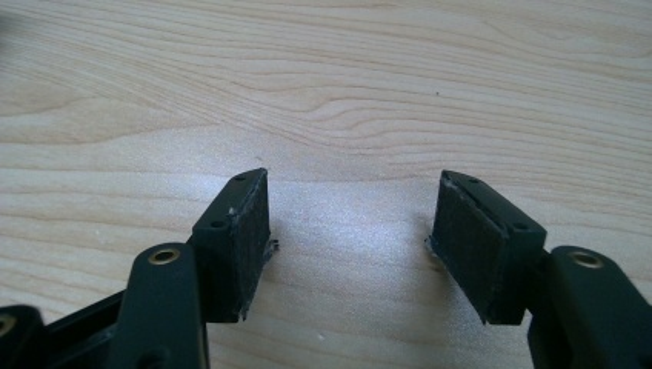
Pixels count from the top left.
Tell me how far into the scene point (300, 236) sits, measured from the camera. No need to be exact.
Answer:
around 11 cm
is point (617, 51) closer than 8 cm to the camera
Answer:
no
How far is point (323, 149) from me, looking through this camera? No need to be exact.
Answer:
around 12 cm
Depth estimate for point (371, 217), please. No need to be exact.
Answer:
around 11 cm
